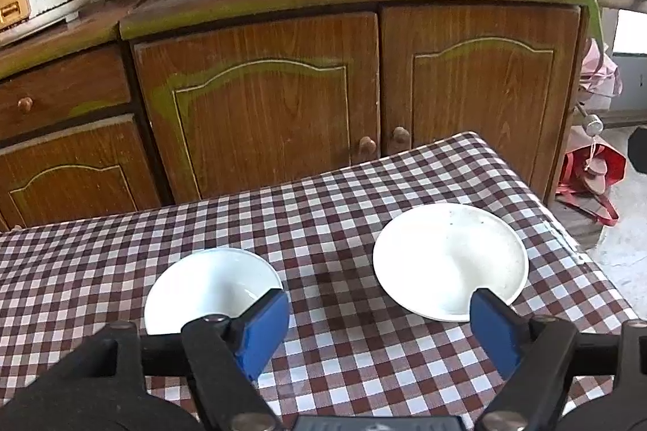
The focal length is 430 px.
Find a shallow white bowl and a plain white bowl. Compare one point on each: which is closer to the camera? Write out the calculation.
Shallow white bowl: at (435, 254), depth ≈ 46.1 cm
Plain white bowl: at (212, 280), depth ≈ 39.0 cm
Comparison: 39.0 < 46.1
Closer: plain white bowl
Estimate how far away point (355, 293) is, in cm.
43.4
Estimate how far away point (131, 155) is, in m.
0.622
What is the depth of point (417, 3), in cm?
58.8
